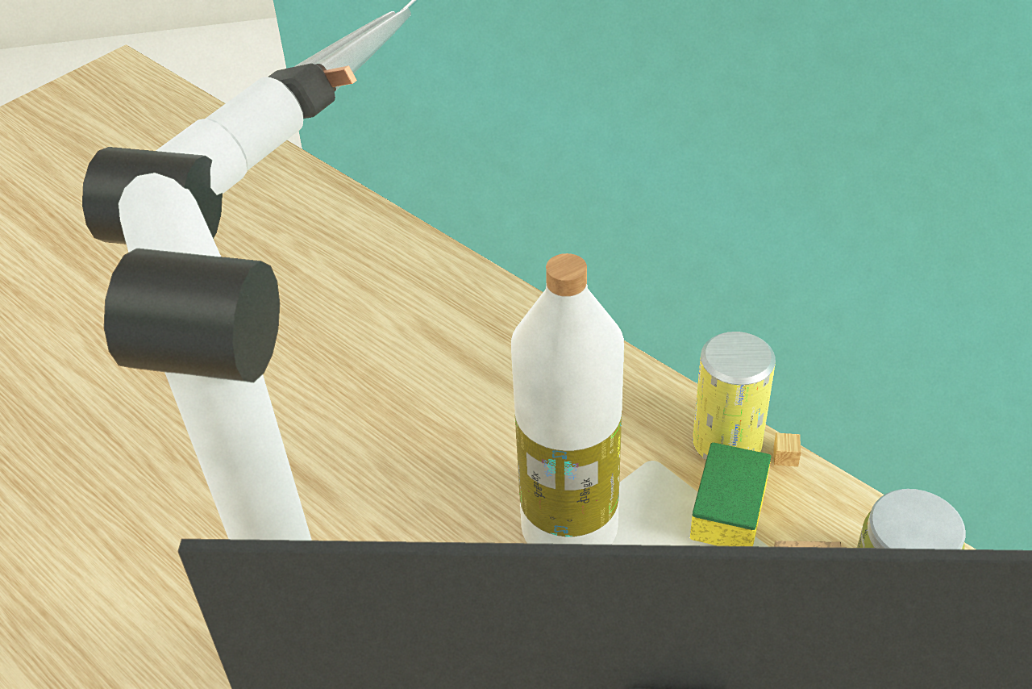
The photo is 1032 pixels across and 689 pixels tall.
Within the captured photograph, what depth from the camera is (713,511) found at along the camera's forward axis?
1076mm

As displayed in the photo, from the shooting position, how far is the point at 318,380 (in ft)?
4.146

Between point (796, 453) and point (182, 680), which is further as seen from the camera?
point (796, 453)

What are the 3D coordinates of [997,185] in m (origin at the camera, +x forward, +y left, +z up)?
(1.183, -0.463, 0.152)

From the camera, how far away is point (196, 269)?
699mm

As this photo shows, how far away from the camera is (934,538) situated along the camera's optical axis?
0.982 metres

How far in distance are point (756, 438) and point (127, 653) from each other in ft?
1.925

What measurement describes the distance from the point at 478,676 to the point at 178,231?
0.331 m

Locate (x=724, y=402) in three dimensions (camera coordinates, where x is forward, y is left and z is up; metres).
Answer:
(1.097, -0.186, -0.051)

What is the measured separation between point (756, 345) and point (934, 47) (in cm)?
33.2

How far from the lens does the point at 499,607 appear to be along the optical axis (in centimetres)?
64.5

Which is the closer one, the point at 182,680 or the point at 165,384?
the point at 182,680

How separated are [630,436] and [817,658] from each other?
21.13 inches

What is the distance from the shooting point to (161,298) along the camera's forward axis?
2.265 ft

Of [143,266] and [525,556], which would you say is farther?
[143,266]

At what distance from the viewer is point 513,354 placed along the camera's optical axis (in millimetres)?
950

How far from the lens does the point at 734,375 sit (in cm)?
107.9
